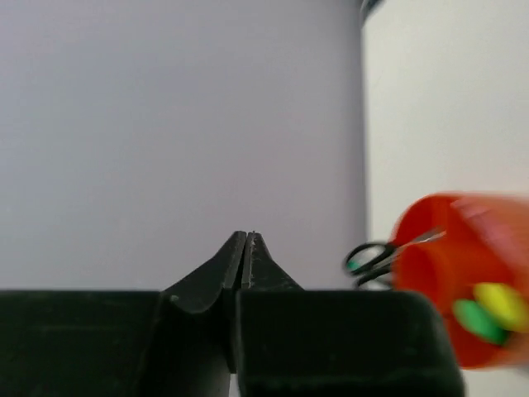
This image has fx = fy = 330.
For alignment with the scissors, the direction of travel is right.
